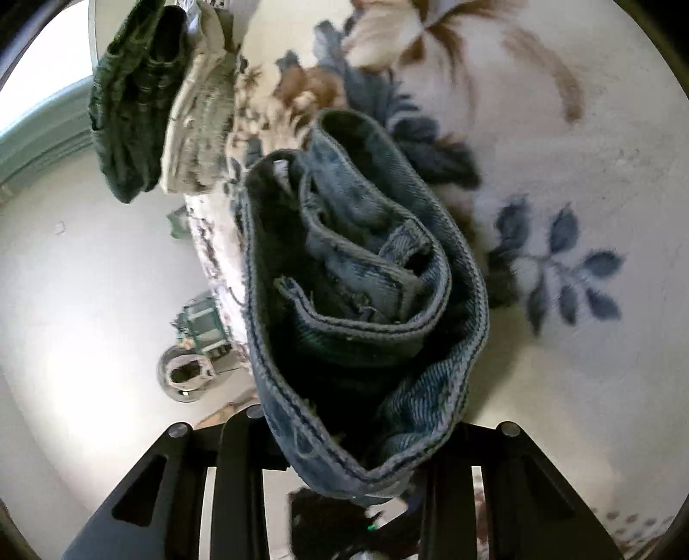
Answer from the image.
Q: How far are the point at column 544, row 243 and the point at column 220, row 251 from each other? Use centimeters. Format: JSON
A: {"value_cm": 52.5}
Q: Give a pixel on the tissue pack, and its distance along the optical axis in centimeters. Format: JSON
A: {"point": null, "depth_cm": null}
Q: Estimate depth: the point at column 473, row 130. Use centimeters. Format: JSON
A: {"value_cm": 9.0}
